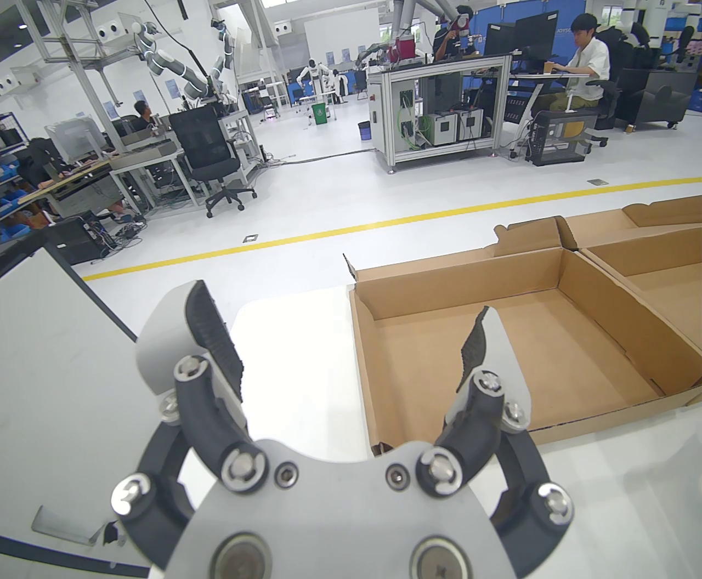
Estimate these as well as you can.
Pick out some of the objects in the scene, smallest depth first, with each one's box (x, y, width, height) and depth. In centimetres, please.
- open cardboard box: [350, 219, 352, 233], 29.6 cm
- black computer monitor: [514, 10, 44, 51], 207.2 cm
- white desk: [509, 72, 81, 80], 230.0 cm
- black computer tower: [526, 109, 72, 57], 235.5 cm
- black computer monitor: [483, 22, 33, 34], 240.0 cm
- black computer tower: [43, 212, 68, 53], 247.5 cm
- black office chair: [169, 105, 88, 113], 276.4 cm
- blue bin: [358, 121, 13, 20], 391.1 cm
- green bin: [312, 103, 15, 22], 534.0 cm

